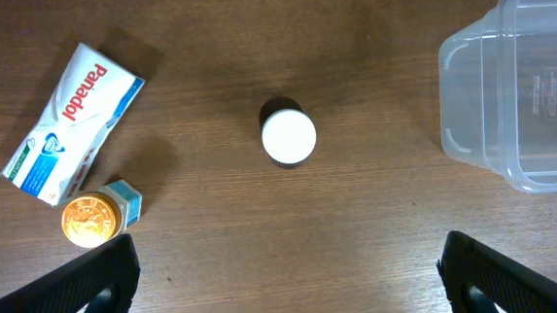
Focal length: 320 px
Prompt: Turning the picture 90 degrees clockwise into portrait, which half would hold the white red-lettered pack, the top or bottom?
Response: Top

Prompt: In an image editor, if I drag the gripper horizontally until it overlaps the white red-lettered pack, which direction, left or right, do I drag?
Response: Left

